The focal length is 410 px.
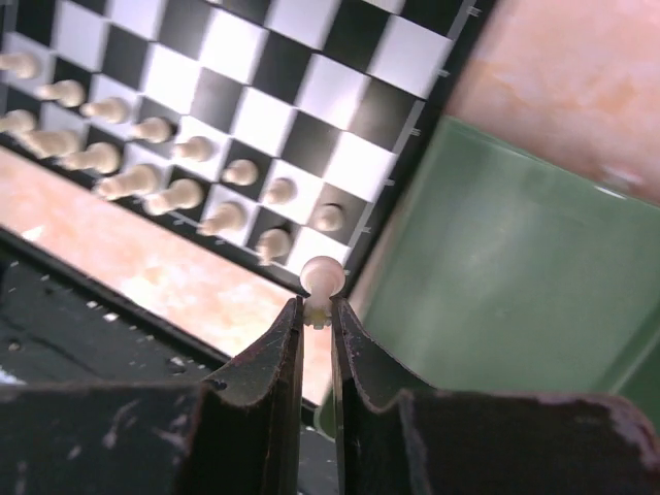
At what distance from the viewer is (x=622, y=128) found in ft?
0.72

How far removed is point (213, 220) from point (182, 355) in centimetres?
14.4

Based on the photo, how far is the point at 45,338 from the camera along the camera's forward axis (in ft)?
1.13

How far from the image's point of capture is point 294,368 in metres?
0.09

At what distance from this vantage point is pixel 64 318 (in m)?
0.34

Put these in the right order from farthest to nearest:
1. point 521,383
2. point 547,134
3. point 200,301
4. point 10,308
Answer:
point 10,308
point 200,301
point 521,383
point 547,134

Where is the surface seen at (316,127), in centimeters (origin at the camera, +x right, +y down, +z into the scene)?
(-0.8, -7.2, 23.6)

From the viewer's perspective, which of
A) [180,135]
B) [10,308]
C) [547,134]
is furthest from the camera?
[10,308]

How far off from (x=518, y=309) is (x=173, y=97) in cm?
25.6

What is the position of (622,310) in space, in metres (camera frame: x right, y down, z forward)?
(0.183, 0.037, 0.249)

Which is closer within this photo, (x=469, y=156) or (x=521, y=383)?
(x=469, y=156)

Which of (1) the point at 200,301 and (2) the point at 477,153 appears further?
(1) the point at 200,301

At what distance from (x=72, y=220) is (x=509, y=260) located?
0.32m

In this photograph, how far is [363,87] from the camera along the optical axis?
0.23 m

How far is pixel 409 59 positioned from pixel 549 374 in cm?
22.1

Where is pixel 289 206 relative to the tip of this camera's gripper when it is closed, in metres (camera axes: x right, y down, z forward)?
(-0.022, -0.048, 0.105)

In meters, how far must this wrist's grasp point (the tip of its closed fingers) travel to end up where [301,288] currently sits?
0.12

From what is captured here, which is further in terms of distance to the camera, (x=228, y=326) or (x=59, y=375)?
(x=59, y=375)

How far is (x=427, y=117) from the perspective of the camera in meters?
0.22

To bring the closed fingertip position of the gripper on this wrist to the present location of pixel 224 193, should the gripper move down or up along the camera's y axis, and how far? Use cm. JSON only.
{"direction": "up", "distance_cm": 5.7}

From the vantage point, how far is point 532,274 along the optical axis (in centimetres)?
25.3

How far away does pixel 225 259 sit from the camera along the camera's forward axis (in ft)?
0.90

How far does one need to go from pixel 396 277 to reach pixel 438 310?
37mm

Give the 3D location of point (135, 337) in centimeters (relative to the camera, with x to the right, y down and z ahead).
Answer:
(-15.9, 7.1, 32.8)

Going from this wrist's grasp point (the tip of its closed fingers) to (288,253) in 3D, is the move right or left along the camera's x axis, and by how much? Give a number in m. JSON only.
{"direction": "left", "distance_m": 0.023}

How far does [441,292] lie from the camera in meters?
0.27

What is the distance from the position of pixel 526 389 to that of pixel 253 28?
0.949 feet
